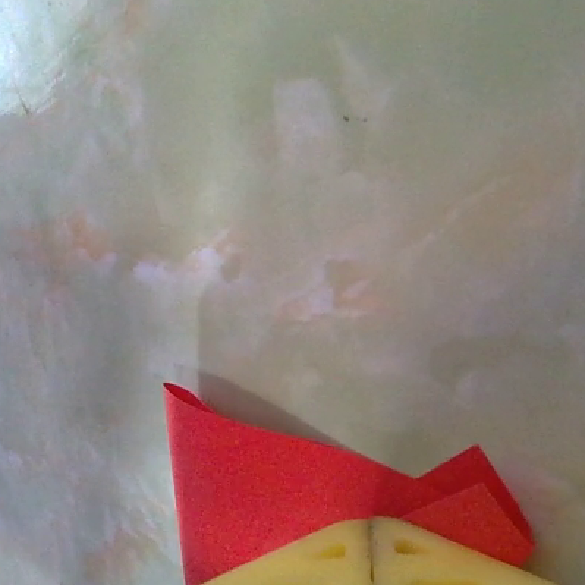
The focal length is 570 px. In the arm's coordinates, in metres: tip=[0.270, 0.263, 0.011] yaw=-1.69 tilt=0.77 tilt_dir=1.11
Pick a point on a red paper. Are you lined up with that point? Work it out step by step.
Red paper: at (257, 488)
Going straight down, the gripper lands at: (382, 538)
Offset right in the image ≈ -0.027 m
Offset up in the image ≈ 0.002 m
Image right, in the arm's axes = (cos(yaw), sin(yaw)) = (cos(-1.69), sin(-1.69)) = (-0.119, -0.993)
Image up, in the arm's axes = (-sin(yaw), cos(yaw)) = (0.993, -0.119)
Move = offset right * image right + offset up * image up = -0.027 * (-0.119, -0.993) + 0.002 * (0.993, -0.119) = (0.005, 0.027) m
New position = tip + move = (0.270, 0.263) + (0.005, 0.027) = (0.275, 0.290) m
Distance to move = sqrt(0.005^2 + 0.027^2) = 0.027 m
Lined up (within 0.02 m)? 0.027 >= 0.02, so no
